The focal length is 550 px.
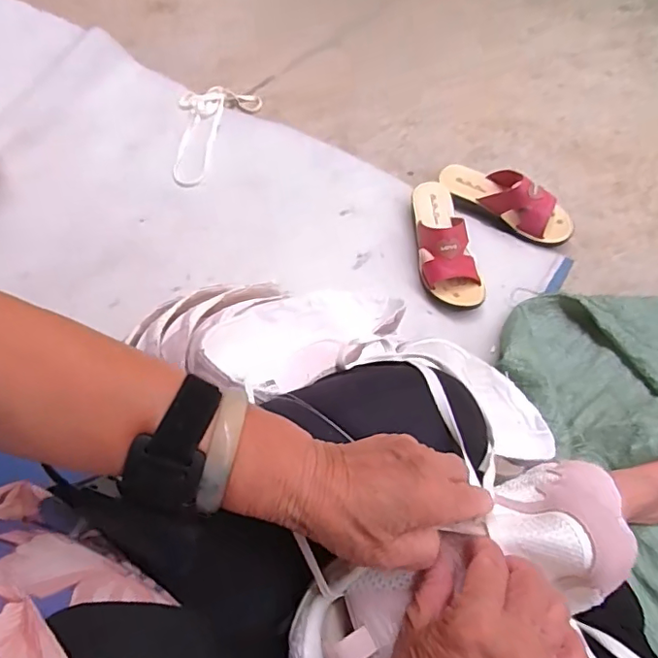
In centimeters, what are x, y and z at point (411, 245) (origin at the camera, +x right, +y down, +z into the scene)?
(13.4, -13.5, 89.2)

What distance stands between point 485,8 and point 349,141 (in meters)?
0.447

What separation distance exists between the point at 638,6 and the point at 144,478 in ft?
4.484

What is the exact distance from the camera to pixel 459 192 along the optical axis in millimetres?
919

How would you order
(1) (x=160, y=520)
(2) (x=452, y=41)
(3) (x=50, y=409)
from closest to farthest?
(3) (x=50, y=409)
(1) (x=160, y=520)
(2) (x=452, y=41)

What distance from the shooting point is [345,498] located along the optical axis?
282 millimetres

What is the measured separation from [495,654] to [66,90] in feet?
3.926

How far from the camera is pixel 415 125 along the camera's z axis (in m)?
1.014

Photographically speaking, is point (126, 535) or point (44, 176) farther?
point (44, 176)

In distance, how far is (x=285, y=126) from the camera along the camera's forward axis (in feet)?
3.379

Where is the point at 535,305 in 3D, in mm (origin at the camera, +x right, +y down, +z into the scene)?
(317, -36, 847)

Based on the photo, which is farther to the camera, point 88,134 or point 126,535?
point 88,134

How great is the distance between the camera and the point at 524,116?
3.386 feet

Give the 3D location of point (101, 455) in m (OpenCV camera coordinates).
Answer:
(-0.109, 0.061, 0.263)

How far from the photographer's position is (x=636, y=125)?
1011mm

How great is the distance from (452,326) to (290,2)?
830 mm

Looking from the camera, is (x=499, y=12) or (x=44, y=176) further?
(x=499, y=12)

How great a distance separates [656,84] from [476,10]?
37.7 cm

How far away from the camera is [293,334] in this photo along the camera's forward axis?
1.854 feet

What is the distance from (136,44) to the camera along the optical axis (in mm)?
1136

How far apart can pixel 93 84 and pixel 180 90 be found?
17.7 centimetres

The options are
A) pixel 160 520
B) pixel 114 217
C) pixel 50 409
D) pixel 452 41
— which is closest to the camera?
pixel 50 409

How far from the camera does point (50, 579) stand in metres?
0.276
